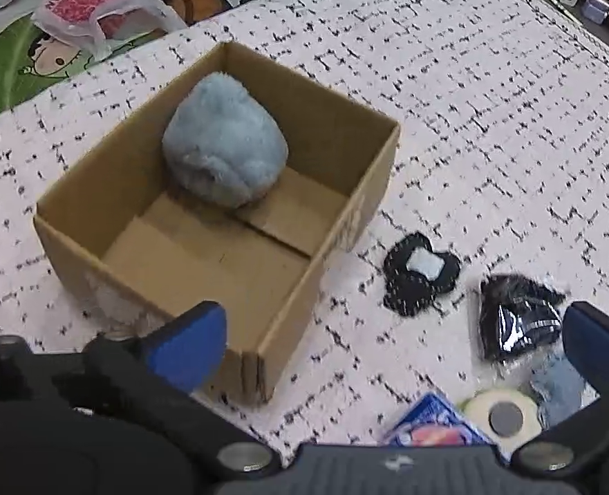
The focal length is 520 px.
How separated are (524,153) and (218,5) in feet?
3.48

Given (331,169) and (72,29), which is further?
(72,29)

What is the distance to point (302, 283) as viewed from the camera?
261 millimetres

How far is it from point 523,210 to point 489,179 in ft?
0.14

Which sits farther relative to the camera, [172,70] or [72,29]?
[72,29]

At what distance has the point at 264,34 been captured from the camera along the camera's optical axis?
1.648 feet

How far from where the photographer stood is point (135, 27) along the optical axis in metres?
1.08

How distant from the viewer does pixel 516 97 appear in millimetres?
532

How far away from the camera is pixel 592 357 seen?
11.0cm

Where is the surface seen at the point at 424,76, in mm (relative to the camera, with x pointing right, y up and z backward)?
(124, 180, -510)

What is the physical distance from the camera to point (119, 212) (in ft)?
1.14

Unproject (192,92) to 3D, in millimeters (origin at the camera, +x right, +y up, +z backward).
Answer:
(-76, 99, -325)

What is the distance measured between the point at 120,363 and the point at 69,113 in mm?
377

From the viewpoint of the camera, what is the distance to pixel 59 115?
15.62 inches

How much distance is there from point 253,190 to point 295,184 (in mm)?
70

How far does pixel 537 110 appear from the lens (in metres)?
0.52

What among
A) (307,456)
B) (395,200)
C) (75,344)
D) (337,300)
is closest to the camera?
(307,456)

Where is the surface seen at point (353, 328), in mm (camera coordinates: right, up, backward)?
(33, -56, -355)

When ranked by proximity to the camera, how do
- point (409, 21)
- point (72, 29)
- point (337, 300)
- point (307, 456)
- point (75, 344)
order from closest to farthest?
point (307, 456) < point (75, 344) < point (337, 300) < point (409, 21) < point (72, 29)

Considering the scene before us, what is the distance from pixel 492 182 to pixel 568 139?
0.14 meters

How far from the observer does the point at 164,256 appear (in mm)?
359

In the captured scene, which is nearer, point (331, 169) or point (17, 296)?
point (17, 296)

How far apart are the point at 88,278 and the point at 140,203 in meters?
0.11
